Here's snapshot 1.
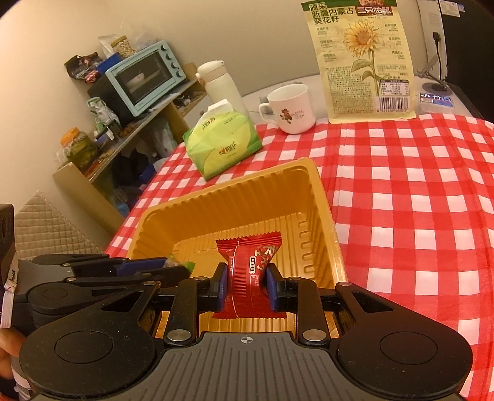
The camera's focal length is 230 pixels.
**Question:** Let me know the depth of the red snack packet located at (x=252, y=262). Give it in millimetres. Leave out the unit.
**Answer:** 129

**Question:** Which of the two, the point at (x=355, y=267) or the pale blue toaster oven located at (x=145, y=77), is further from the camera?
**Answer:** pale blue toaster oven located at (x=145, y=77)

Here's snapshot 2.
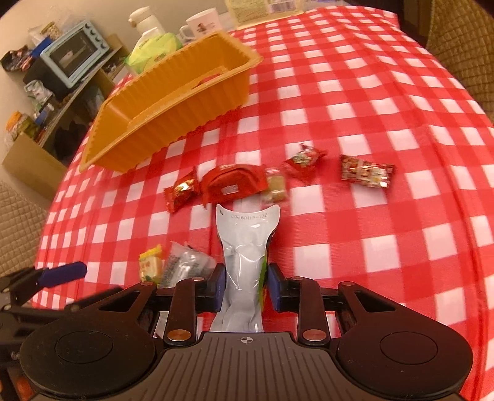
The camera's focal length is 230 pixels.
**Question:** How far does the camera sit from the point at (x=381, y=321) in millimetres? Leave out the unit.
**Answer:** 58

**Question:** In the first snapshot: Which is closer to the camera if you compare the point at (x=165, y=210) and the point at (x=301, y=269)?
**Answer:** point at (x=301, y=269)

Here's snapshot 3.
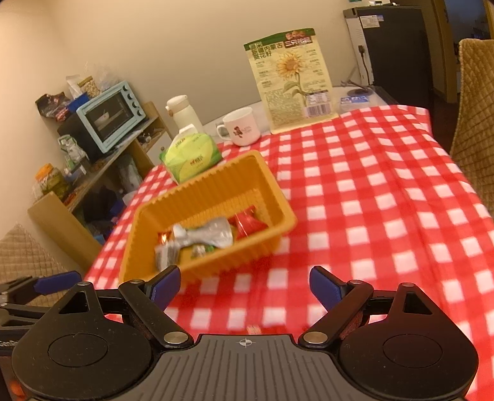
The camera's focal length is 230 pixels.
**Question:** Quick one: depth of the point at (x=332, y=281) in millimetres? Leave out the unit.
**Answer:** 100

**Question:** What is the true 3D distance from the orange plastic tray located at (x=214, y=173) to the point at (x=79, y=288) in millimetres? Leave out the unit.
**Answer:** 379

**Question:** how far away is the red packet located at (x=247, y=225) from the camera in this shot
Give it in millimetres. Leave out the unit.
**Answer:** 351

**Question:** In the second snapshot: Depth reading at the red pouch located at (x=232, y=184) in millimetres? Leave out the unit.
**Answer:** 204

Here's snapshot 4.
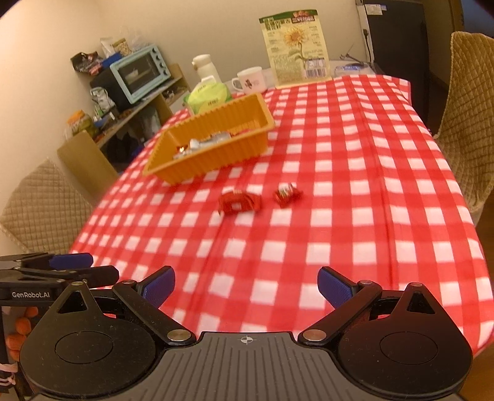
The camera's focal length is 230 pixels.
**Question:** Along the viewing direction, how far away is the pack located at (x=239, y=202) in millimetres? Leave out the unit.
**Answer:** 341

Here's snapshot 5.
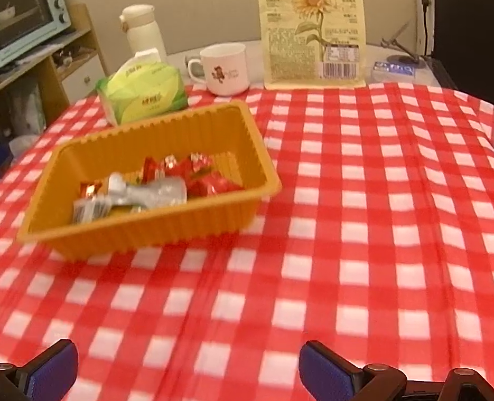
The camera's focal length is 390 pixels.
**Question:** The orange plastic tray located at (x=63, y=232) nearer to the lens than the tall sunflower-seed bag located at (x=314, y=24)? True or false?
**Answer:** True.

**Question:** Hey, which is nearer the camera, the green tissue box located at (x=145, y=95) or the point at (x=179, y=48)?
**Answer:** green tissue box located at (x=145, y=95)

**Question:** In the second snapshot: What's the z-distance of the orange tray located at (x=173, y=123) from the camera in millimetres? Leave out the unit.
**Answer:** 265

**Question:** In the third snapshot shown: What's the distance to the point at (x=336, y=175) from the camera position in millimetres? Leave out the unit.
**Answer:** 411

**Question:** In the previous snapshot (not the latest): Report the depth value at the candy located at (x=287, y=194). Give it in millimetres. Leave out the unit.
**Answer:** 326

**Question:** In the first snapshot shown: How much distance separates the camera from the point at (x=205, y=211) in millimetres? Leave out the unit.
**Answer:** 329

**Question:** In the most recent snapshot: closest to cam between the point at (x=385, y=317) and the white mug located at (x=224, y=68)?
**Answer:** point at (x=385, y=317)

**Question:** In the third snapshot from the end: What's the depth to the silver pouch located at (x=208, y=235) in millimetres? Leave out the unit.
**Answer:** 377

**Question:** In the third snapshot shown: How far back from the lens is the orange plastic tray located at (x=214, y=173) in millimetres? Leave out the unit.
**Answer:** 441

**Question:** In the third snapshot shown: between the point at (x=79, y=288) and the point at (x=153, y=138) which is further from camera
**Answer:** point at (x=153, y=138)

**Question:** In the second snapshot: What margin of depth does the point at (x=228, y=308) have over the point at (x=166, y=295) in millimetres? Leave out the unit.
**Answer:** 36

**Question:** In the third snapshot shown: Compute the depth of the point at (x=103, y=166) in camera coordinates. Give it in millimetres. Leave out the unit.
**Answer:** 978

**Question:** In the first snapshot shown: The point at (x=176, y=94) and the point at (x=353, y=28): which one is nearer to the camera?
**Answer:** point at (x=353, y=28)

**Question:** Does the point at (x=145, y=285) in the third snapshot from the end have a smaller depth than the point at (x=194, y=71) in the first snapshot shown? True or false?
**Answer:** True.

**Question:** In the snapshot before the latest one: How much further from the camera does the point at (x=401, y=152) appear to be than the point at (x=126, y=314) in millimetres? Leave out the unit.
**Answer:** 254

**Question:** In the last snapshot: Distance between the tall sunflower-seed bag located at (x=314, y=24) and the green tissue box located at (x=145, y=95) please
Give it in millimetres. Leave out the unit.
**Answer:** 330

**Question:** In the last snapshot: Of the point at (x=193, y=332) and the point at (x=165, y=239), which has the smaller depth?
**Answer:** point at (x=193, y=332)

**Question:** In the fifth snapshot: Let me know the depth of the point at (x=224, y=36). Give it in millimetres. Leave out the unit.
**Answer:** 1383

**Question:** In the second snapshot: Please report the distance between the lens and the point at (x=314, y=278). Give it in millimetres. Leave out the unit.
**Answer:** 166

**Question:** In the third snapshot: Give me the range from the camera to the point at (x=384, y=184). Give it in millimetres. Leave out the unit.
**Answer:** 343

